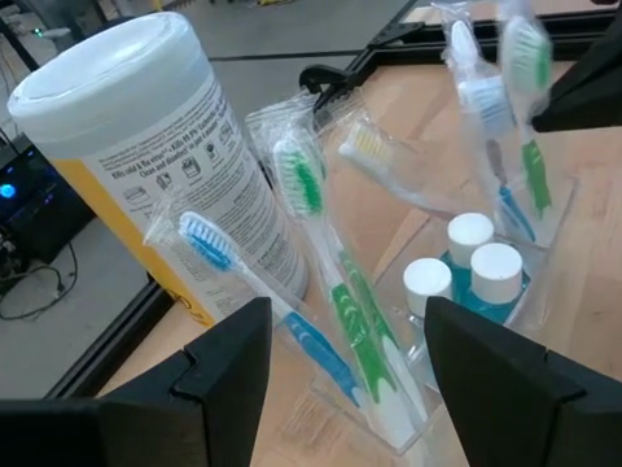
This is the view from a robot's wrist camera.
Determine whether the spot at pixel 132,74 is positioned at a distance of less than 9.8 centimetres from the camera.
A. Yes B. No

B

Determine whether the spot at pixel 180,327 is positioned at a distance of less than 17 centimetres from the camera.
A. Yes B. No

B

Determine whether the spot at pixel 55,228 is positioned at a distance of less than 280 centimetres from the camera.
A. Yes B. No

A

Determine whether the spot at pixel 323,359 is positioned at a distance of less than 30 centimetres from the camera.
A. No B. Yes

B

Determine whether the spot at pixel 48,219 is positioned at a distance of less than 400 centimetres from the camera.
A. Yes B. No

A

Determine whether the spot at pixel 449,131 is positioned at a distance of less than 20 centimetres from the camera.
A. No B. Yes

A

